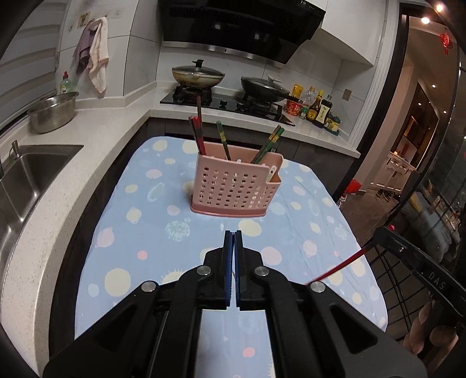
How wide is the pink utensil holder at (229, 188) from the gripper's point of view? Answer in a sentence.
Answer:
I'd say 18.0 cm.
closer to camera: the black hob at (248, 105) or the blue dotted cloth at (148, 235)? Answer in a sentence.
Answer:
The blue dotted cloth is nearer the lens.
